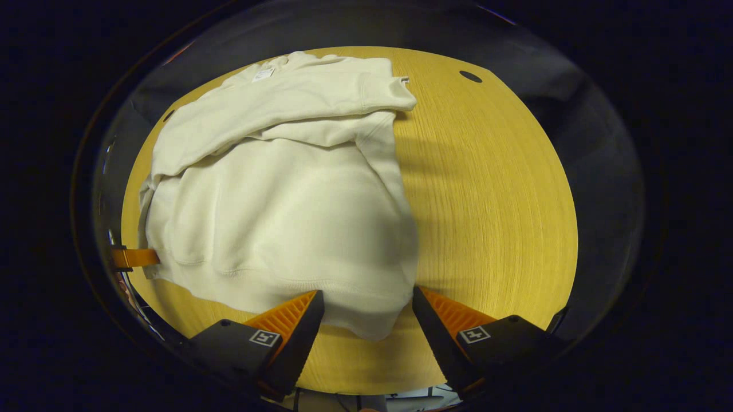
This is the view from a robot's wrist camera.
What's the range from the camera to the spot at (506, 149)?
189 mm.
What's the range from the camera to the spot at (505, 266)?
145 mm.
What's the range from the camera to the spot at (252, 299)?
122 mm.
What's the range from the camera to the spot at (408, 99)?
165 mm.
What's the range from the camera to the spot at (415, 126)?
186 mm.
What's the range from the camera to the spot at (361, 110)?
163 mm.
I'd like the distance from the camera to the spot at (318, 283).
129 mm.
